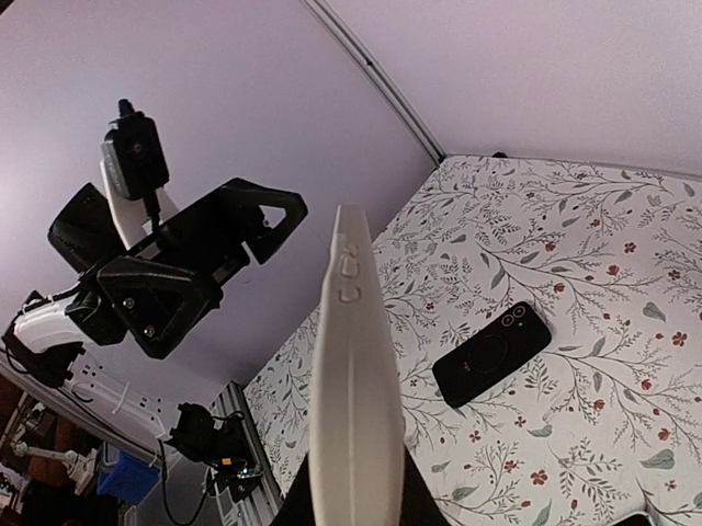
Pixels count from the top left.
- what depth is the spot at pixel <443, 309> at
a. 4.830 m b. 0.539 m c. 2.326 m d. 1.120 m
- b
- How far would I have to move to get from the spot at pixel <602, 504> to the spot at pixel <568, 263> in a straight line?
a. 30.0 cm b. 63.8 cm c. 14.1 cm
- a
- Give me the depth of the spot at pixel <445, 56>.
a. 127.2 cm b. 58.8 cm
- b
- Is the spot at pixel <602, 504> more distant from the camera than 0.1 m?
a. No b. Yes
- b
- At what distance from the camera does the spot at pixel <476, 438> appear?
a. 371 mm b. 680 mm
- a
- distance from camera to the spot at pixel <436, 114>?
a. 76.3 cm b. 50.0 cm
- a
